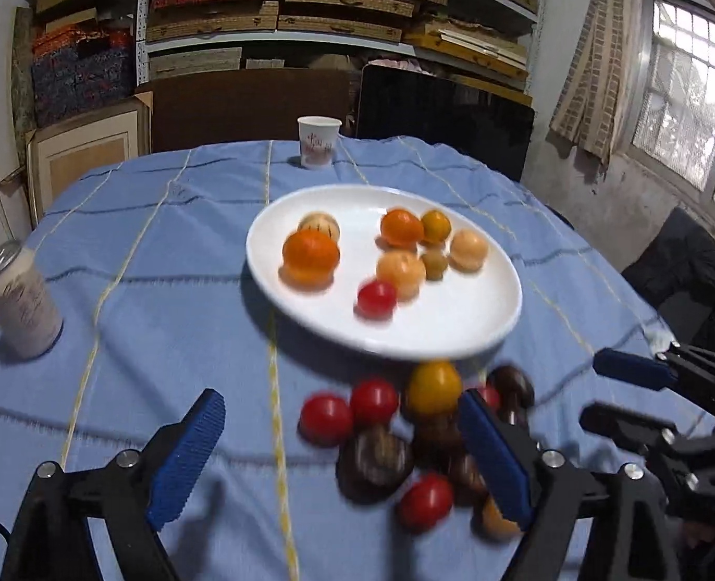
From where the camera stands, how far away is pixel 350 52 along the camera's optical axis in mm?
1155

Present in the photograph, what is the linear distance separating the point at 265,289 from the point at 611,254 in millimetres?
1651

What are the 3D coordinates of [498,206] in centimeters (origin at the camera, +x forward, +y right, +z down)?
(47.9, 23.2, -14.0)

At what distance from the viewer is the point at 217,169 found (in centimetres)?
47.3

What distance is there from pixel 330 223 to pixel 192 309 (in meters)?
0.15

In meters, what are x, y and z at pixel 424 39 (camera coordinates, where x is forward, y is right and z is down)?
(1.074, 0.312, -1.113)

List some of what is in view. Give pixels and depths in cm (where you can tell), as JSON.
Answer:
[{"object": "can", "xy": [20, 304]}, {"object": "white plate", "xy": [449, 330], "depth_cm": 25.9}, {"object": "paper cup", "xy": [319, 140], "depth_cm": 48.0}]

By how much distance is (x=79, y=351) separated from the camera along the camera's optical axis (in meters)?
0.18

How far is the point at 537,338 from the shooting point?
27.4cm

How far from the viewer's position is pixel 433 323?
0.26 metres

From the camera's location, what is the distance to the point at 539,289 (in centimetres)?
34.3

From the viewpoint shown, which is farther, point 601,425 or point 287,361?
point 287,361

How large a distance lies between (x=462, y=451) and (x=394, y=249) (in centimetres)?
22.4

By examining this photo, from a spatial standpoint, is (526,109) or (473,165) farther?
(526,109)

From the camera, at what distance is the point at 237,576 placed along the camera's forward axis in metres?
0.10

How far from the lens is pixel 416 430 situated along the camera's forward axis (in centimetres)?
17.4

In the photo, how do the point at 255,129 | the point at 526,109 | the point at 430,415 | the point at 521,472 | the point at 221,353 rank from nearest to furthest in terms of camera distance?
1. the point at 521,472
2. the point at 430,415
3. the point at 221,353
4. the point at 255,129
5. the point at 526,109

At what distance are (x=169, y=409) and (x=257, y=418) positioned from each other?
59 millimetres
